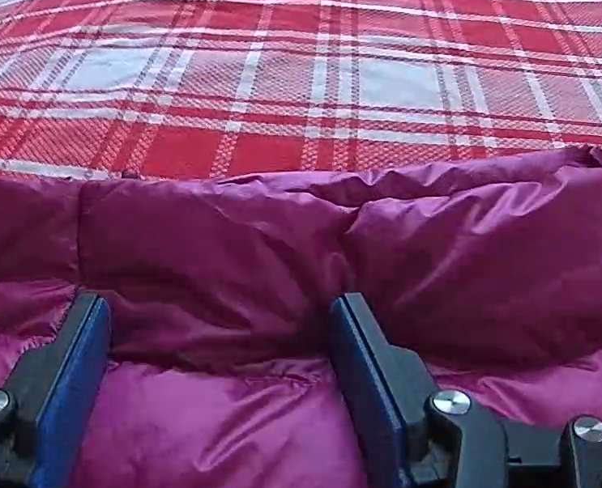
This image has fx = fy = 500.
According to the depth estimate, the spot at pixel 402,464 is 8 cm from the camera.
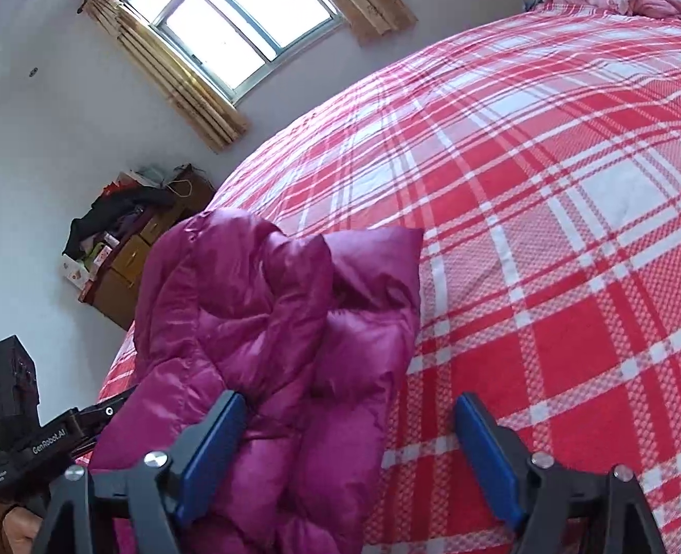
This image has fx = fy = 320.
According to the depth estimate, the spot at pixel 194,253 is 14 cm from the camera.
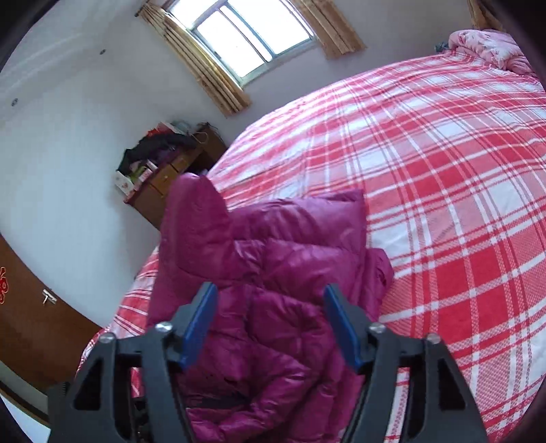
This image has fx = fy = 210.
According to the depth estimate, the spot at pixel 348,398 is 10 cm from the camera.
